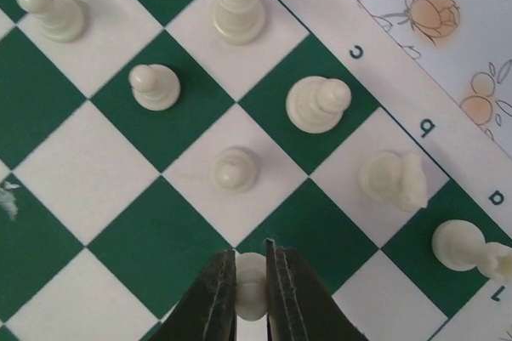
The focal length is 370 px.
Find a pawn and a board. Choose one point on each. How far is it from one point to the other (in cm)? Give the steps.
Pawn: pixel (57, 11), depth: about 11.6 cm
Board: pixel (62, 219), depth: about 12.8 cm
Offset in the image plane: about 6.9 cm
Depth offset = 12.8 - 11.6 = 1.2 cm
Total distance = sqrt(offset in the image plane^2 + depth offset^2) = sqrt(6.9^2 + 1.2^2) = 7.0 cm
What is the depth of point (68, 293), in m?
0.127
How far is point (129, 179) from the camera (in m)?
0.129
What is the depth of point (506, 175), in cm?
13.4
